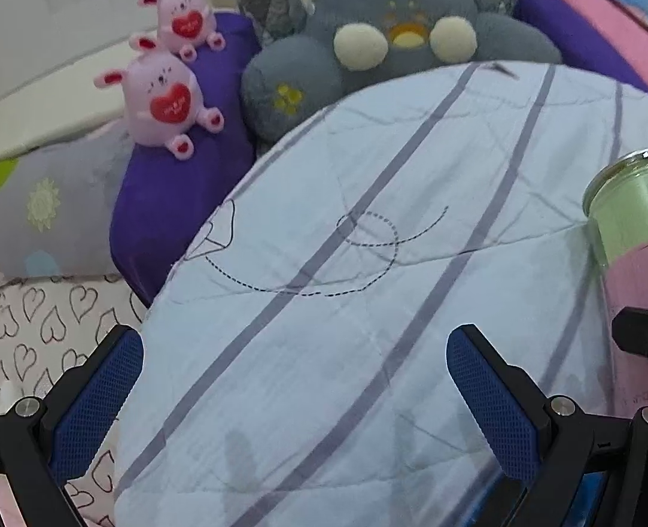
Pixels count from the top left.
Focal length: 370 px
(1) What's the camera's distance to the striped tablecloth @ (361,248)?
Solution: 0.187m
